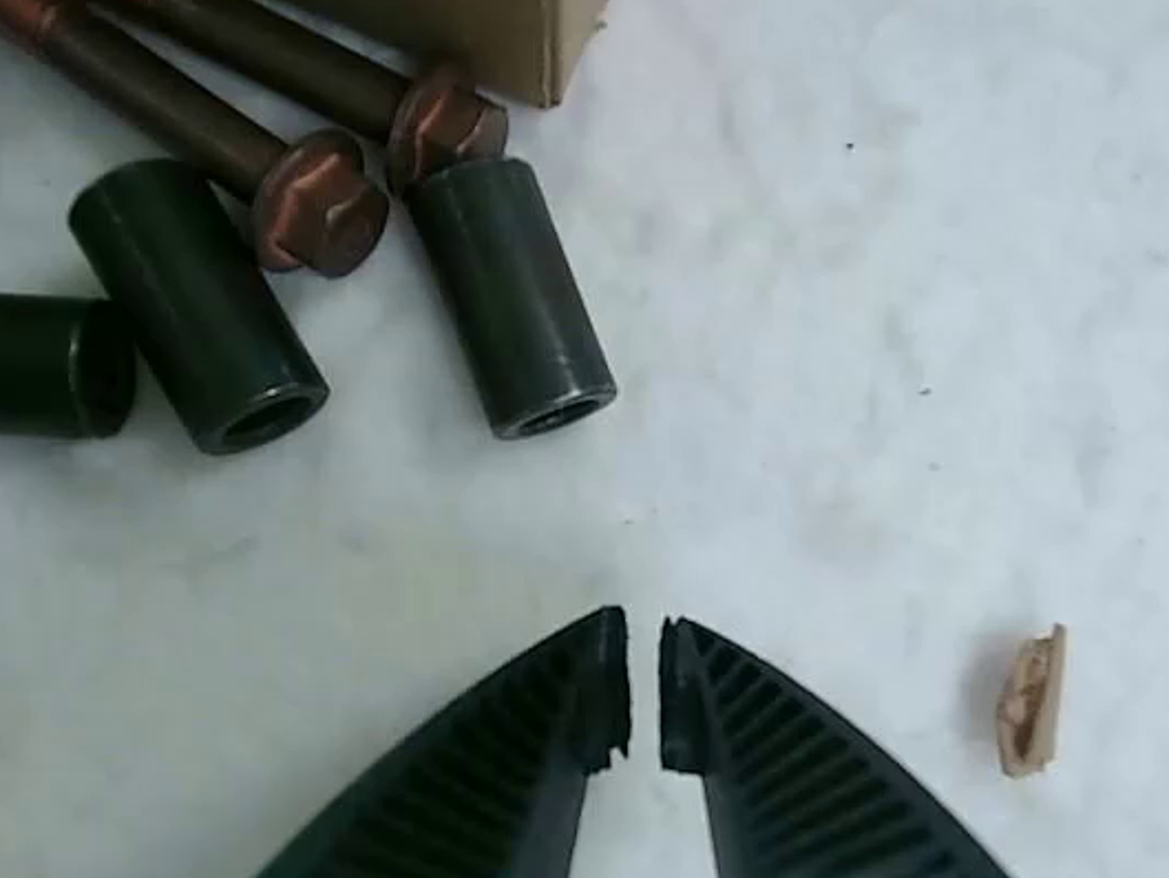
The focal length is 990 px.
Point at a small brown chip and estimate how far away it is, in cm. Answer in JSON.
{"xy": [1035, 697], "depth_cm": 13.9}
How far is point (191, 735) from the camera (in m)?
0.130
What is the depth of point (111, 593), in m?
0.131
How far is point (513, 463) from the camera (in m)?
0.140
